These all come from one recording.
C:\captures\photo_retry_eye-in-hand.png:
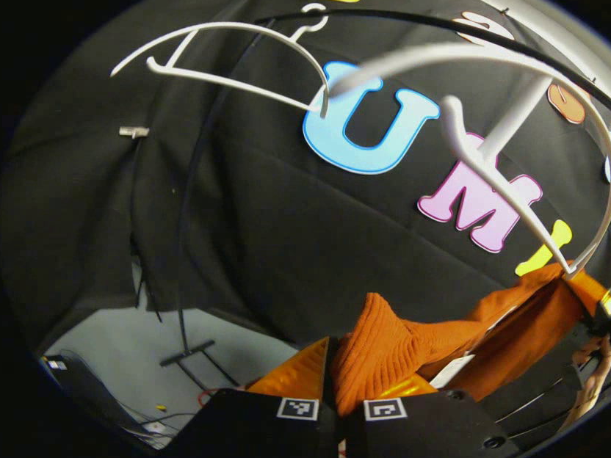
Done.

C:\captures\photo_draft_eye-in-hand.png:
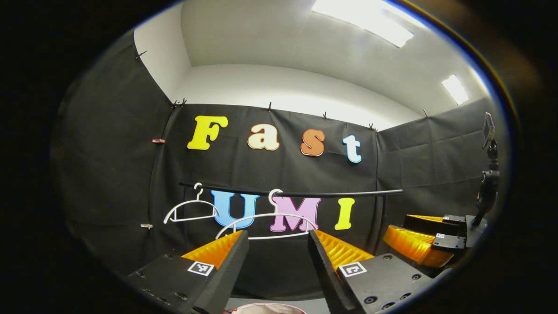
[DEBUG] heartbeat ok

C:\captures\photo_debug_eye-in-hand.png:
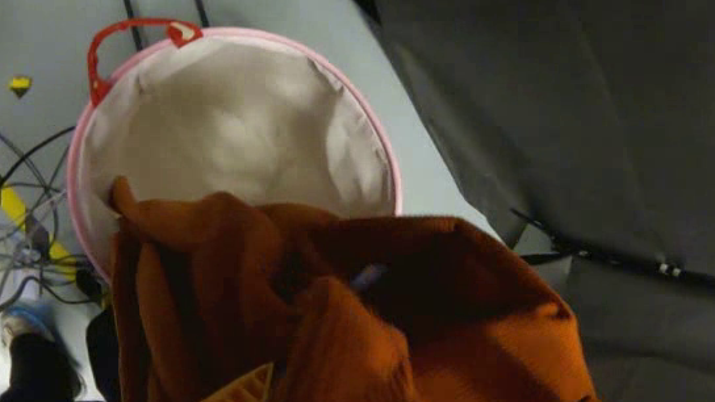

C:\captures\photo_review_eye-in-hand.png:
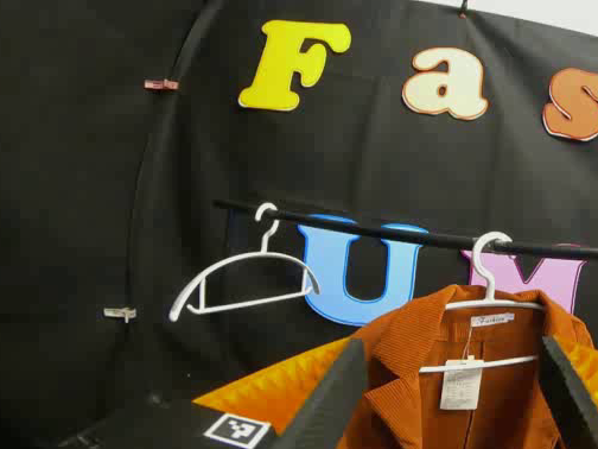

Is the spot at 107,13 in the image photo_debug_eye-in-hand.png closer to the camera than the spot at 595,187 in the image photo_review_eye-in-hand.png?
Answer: Yes.
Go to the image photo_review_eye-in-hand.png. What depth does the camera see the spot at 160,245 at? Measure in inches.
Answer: ~43.2 inches.
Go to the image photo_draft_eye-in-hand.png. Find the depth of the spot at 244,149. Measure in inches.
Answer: ~41.3 inches.
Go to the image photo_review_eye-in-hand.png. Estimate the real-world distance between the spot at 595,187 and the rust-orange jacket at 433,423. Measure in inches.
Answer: ~31.5 inches.
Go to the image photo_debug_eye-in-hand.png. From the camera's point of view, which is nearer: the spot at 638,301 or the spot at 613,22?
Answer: The spot at 613,22.
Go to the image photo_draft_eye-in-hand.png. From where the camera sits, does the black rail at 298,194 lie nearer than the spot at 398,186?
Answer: Yes.
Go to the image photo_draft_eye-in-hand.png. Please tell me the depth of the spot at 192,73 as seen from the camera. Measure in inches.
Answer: ~70.6 inches.
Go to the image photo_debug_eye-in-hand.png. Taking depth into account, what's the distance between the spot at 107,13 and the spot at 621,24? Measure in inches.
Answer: ~35.6 inches.
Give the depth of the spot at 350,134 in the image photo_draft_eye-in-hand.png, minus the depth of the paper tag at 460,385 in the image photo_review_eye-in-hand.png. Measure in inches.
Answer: 28.6 inches.
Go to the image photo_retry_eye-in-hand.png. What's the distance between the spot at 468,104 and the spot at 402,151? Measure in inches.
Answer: ~9.9 inches.
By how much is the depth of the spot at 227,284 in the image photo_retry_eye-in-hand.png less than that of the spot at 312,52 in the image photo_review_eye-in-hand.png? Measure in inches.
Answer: 5.2 inches.
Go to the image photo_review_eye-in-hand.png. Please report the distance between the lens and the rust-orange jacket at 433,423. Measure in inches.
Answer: ~16.6 inches.
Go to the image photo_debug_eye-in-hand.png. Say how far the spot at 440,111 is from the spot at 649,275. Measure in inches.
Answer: ~28.0 inches.
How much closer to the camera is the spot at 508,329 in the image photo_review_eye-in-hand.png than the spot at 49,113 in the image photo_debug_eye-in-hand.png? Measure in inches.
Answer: 9.1 inches.
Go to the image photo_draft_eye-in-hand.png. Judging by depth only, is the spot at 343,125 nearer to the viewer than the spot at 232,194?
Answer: No.
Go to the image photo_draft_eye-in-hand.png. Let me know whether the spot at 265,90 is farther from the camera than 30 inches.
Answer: Yes.
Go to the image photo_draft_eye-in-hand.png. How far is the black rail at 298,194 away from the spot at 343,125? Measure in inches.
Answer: ~40.0 inches.
